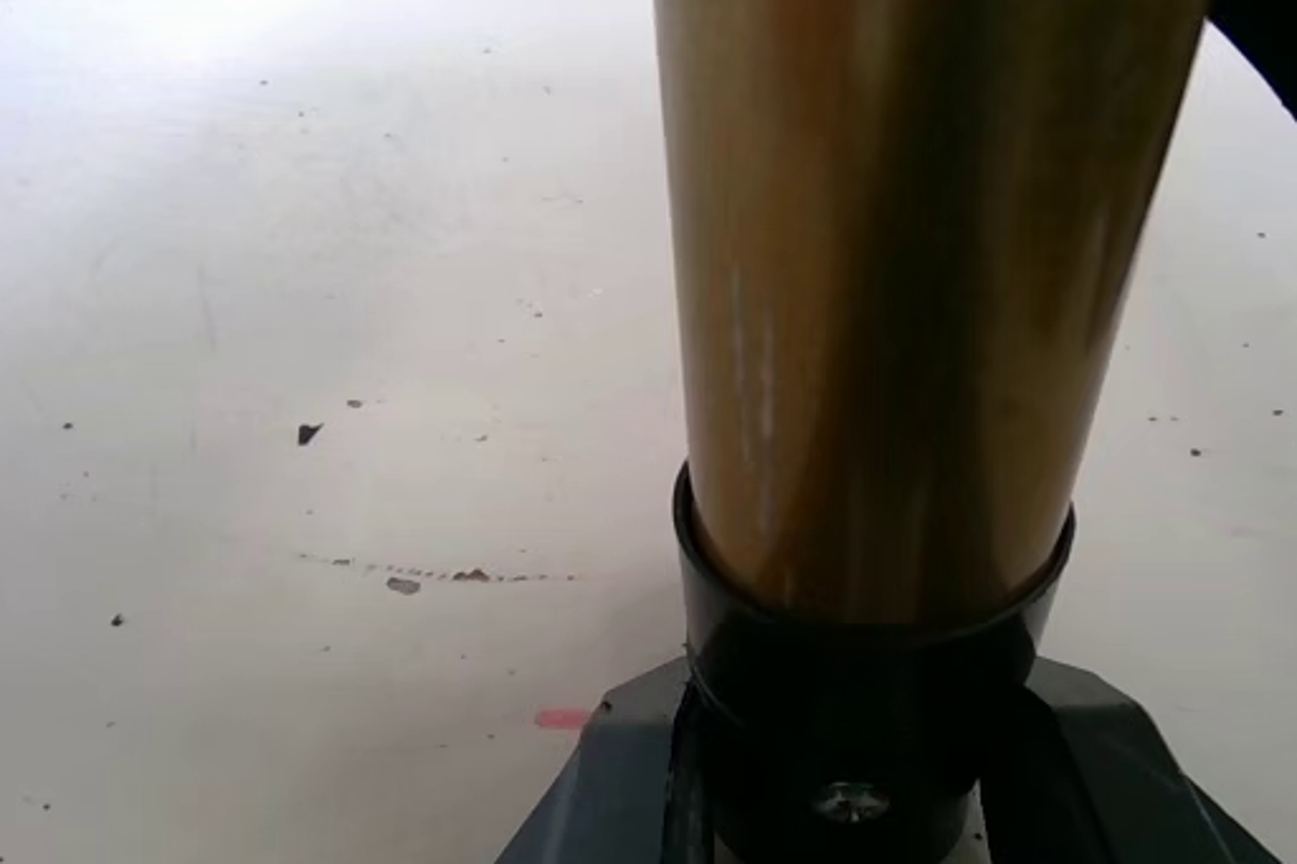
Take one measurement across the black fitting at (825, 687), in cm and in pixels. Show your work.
True size ~ 2.5 cm
Opposite edges: (693, 671), (1010, 710)
Size in the image = sqrt((1010 - 693)**2 + (710 - 671)**2) = 319 px
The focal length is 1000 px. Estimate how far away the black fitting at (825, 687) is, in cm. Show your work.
Distance from the camera = focal length * true size / size in the image = 1000 * 2.5 / 319 = 7.8 cm
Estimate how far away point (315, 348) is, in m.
0.140
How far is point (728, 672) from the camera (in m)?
0.074
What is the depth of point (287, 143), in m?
0.181
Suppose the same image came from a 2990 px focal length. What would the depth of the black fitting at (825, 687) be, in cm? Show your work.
Distance from the camera = focal length * true size / size in the image = 2990 * 2.5 / 319 = 23.4 cm
